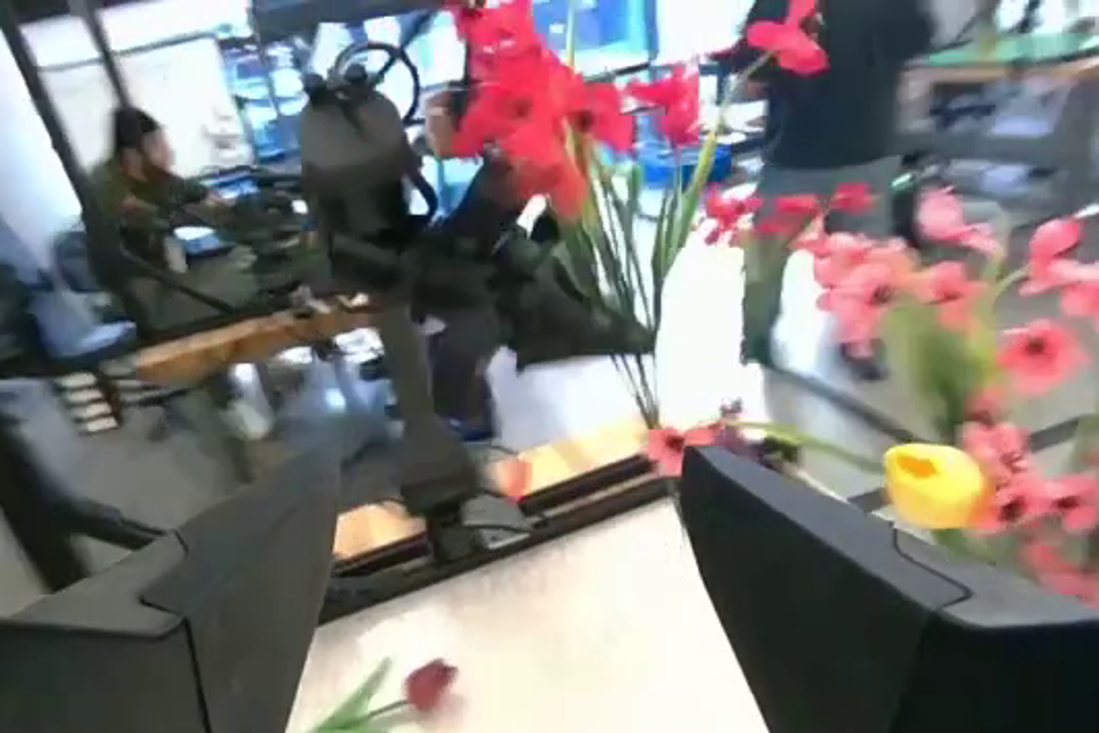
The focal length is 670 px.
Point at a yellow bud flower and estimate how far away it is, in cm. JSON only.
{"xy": [932, 473], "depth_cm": 26.1}
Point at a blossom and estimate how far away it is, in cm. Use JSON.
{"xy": [1042, 354], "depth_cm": 30.7}
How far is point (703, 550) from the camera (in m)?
0.099
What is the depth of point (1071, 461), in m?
0.302
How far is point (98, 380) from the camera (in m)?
1.717
